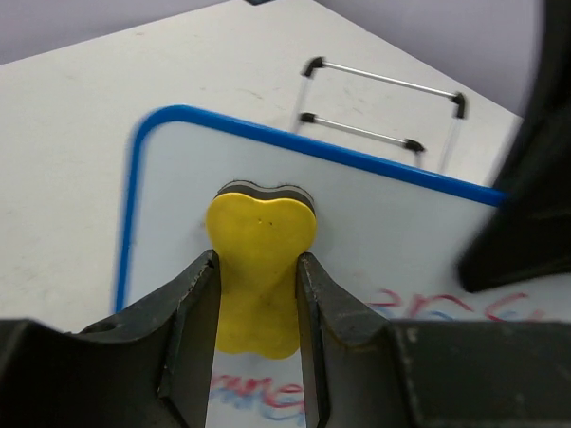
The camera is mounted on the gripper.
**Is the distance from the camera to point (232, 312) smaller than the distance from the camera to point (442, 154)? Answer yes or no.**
Yes.

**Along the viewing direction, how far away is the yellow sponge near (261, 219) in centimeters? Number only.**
13

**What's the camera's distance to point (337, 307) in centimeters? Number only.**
9

